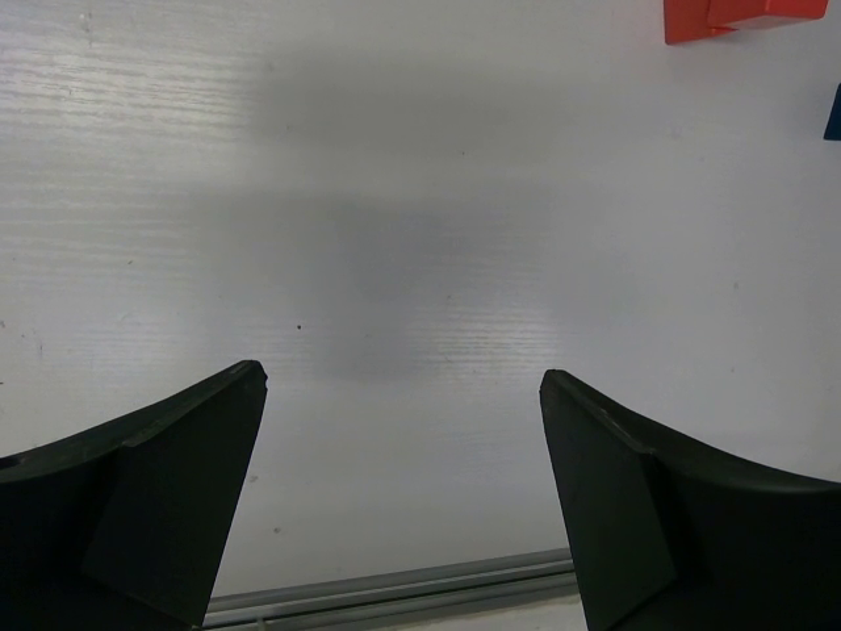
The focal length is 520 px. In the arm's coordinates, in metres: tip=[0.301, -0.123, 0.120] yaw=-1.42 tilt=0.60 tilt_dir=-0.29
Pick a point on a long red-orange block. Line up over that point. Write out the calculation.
Long red-orange block: pixel (693, 20)
Spot straight below the gripper: (345, 281)
Gap right in the picture: about 0.158 m
Gap up in the picture: about 0.117 m
Picture right, in the arm's axes = (cos(yaw), sin(yaw)) = (cos(-1.42), sin(-1.42)) = (0.150, -0.989)
Picture up, in the arm's axes = (-sin(yaw), cos(yaw)) = (0.989, 0.150)
Move = gap right * picture right + gap up * picture up = 0.158 * (0.150, -0.989) + 0.117 * (0.989, 0.150) = (0.139, -0.139) m
Goal = tip + move = (0.301, -0.123) + (0.139, -0.139) = (0.440, -0.262) m
Distance to move = sqrt(0.139^2 + (-0.139)^2) = 0.197 m
Lined up to begin with (within 0.02 m)? 0.197 >= 0.02, so no
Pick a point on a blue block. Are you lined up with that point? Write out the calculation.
Blue block: pixel (831, 137)
Spot straight below the gripper: (345, 281)
Gap right in the picture: about 0.278 m
Gap up in the picture: about 0.067 m
Picture right, in the arm's axes = (cos(yaw), sin(yaw)) = (cos(-1.42), sin(-1.42)) = (0.150, -0.989)
Picture up, in the arm's axes = (-sin(yaw), cos(yaw)) = (0.989, 0.150)
Move = gap right * picture right + gap up * picture up = 0.278 * (0.150, -0.989) + 0.067 * (0.989, 0.150) = (0.108, -0.265) m
Goal = tip + move = (0.301, -0.123) + (0.108, -0.265) = (0.409, -0.388) m
Distance to move = sqrt(0.108^2 + (-0.265)^2) = 0.286 m
Lined up (within 0.02 m)? 0.286 >= 0.02, so no
